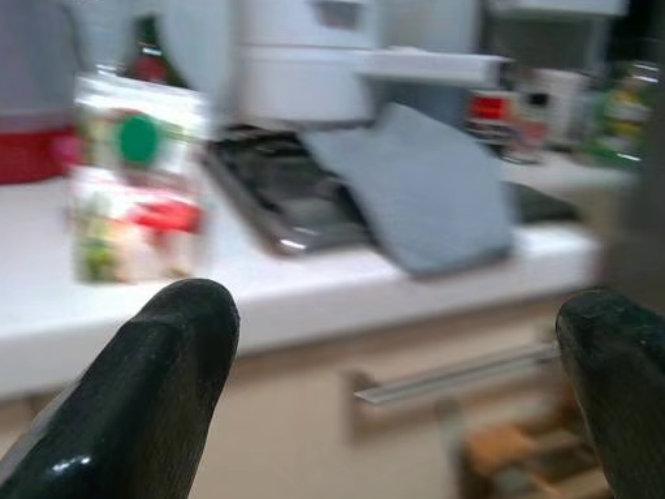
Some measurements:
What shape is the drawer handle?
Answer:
It is a long, straight bar.
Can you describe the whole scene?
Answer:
This is a blurry view of a kitchen-like counter with a pale top, seen between two black gripper fingers. On the counter are colourful packaging on the left, a grey cloth draped over a dark object in the middle, a white appliance behind it, and assorted small containers on the right. Below the counter is a pale front with a metal handle, and an open area holding something orange-brown at the lower right.
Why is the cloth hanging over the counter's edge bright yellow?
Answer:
It isn't yellow; it's grey.
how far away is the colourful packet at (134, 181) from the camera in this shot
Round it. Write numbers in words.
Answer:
Thirty-two centimetres
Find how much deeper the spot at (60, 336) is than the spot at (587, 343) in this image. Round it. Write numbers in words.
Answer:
Twenty-one centimetres
